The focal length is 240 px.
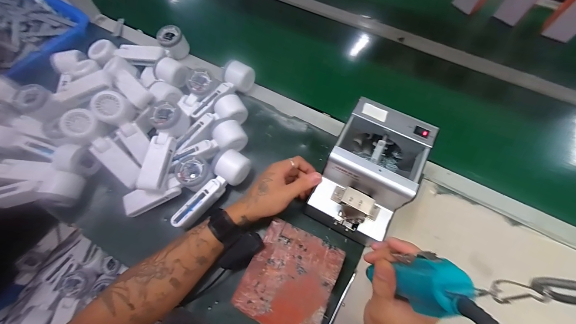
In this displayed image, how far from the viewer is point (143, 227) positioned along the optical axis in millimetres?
510

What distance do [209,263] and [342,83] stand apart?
108.7 centimetres

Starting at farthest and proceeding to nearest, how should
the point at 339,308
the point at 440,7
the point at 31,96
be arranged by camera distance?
1. the point at 440,7
2. the point at 31,96
3. the point at 339,308

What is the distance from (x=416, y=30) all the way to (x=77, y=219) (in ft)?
3.528

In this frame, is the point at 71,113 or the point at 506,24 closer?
the point at 71,113

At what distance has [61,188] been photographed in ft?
1.419

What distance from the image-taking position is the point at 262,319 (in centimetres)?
35.0

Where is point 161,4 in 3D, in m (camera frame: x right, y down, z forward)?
(-0.508, -0.634, 0.984)

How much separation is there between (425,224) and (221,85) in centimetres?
48.3

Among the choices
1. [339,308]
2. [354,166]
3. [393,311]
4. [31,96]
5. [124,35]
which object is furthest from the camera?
[124,35]

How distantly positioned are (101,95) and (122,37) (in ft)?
0.965

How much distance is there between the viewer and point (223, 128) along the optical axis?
45.7 cm

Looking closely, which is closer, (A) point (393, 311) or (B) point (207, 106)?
(A) point (393, 311)

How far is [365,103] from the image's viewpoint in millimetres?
369

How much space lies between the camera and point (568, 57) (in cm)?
90.6

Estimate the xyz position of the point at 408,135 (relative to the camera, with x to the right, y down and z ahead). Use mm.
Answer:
(173, -38, 352)

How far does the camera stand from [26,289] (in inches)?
25.04

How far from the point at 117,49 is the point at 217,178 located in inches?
14.82

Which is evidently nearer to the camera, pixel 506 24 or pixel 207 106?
pixel 207 106

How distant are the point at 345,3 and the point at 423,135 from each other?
2.337ft

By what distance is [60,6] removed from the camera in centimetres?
62.4

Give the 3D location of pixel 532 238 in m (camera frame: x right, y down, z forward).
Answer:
(0.411, 0.129, 0.412)

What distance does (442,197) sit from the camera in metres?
0.454
